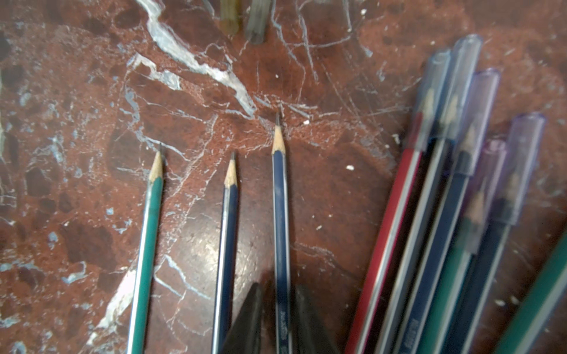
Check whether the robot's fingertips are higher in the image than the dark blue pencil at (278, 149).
No.
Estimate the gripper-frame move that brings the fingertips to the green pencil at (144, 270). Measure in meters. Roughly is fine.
0.07 meters left, 0.00 meters up, 0.01 meters forward.
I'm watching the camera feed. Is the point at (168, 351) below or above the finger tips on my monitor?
Below.
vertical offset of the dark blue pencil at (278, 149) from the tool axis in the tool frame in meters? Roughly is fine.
0.06 meters up.
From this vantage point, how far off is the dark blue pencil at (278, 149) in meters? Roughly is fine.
0.10 meters.
